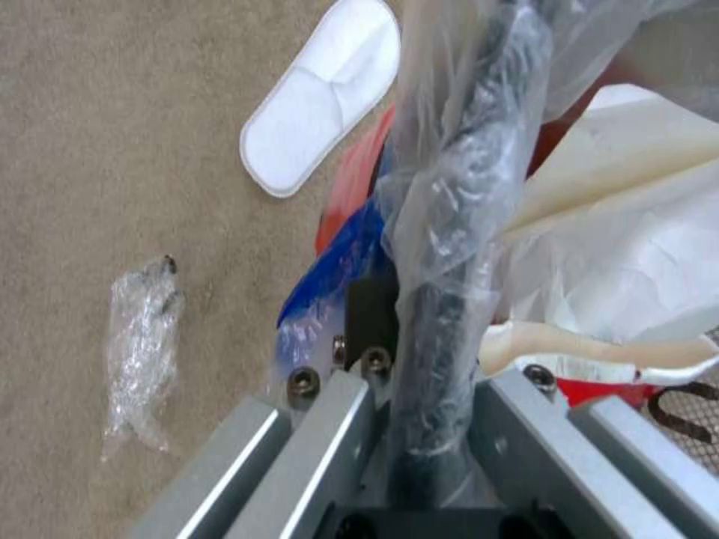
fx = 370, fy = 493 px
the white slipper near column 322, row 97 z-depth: 458 mm
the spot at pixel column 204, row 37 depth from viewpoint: 429 mm
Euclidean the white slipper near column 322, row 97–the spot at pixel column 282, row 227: 134 mm
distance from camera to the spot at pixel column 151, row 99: 403 mm
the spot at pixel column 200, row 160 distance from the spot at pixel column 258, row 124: 73 mm
